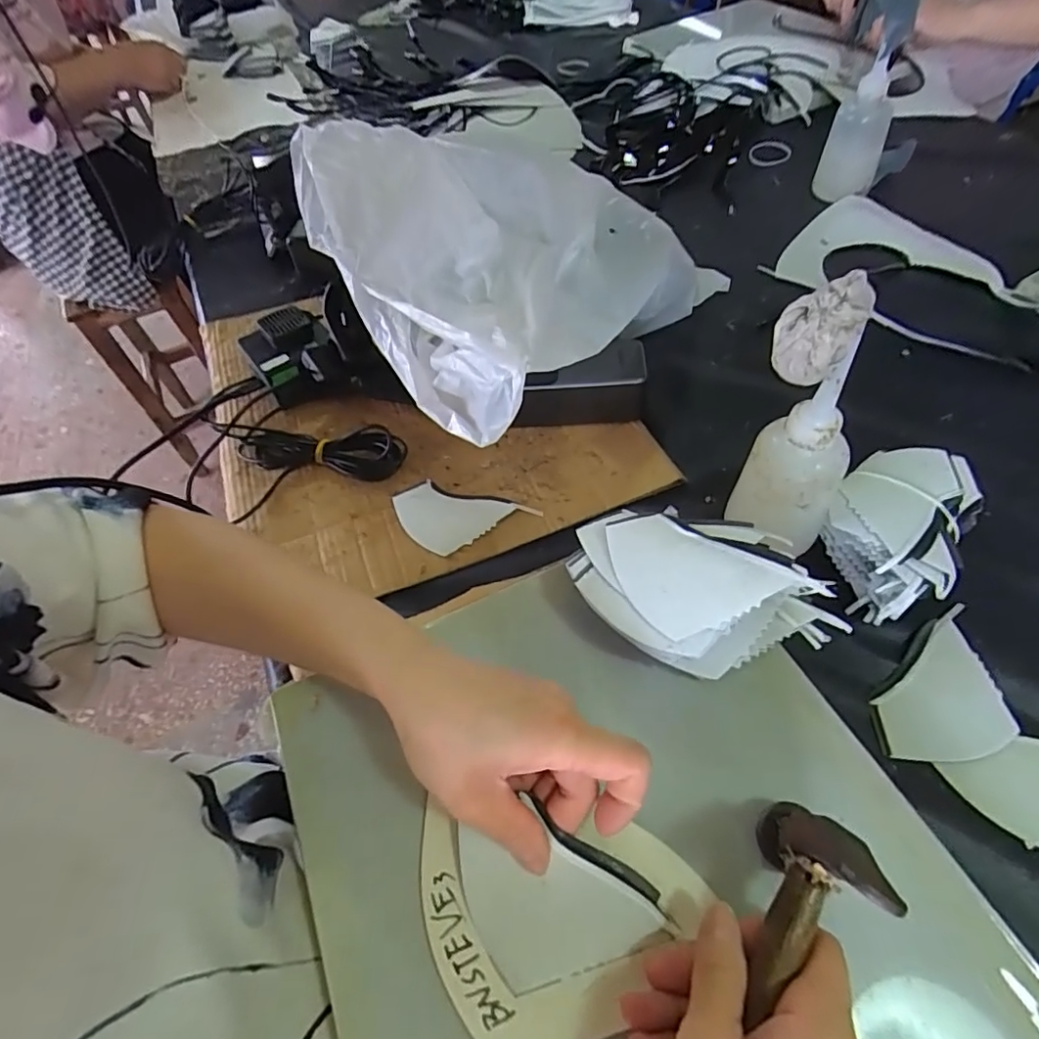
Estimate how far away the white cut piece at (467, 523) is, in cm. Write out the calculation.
Endpoints: (393, 497), (542, 516)
True span ~ 12.4 cm
Span in the image = sqrt((542 - 393)**2 + (516 - 497)**2) = 150 px
Focal length ~ 560 px
Depth = focal length * true span / span in the image = 560 * 12.4 / 150 = 46.3 cm
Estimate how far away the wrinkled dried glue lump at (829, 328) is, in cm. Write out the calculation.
Endpoints: (864, 272), (779, 377)
True span ~ 7.2 cm
Span in the image = sqrt((864 - 779)**2 + (377 - 272)**2) = 135 px
Depth = focal length * true span / span in the image = 560 * 7.2 / 135 = 29.9 cm
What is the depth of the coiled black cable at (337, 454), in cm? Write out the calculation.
Endpoints: (240, 455), (407, 454)
True span ~ 14.7 cm
Span in the image = sqrt((407 - 240)**2 + (455 - 454)**2) = 167 px
Depth = focal length * true span / span in the image = 560 * 14.7 / 167 = 49.3 cm
